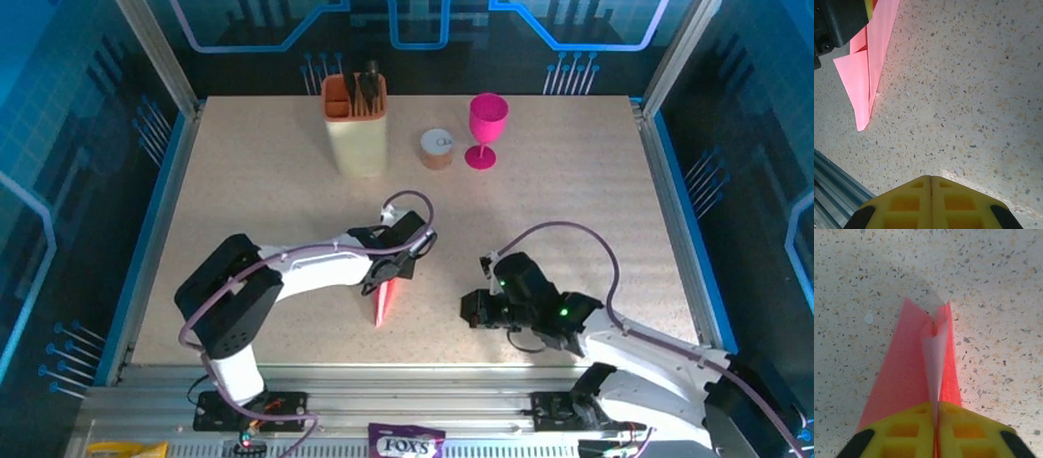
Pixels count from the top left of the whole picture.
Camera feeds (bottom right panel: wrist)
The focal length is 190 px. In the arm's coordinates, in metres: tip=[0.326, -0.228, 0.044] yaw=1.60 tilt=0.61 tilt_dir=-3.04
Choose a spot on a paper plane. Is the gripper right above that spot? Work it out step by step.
Paper plane: pixel (906, 377)
Where the gripper would land: (939, 400)
Gap right in the image ≈ -0.024 m
Gap up in the image ≈ 0.015 m
Image right, in the arm's axes = (cos(yaw), sin(yaw)) = (cos(1.60), sin(1.60)) = (-0.029, 1.000)
Image up, in the arm's axes = (-sin(yaw), cos(yaw)) = (-1.000, -0.029)
Move = gap right · image right + gap up · image up = -0.024 · (-0.029, 1.000) + 0.015 · (-1.000, -0.029) = (-0.014, -0.024) m
New position = tip + move = (0.326, -0.228) + (-0.014, -0.024) = (0.312, -0.252) m
Length of the move = √((-0.014)² + (-0.024)²) = 0.028 m
Lined up (within 0.02 m)? 0.028 ≥ 0.02, so no
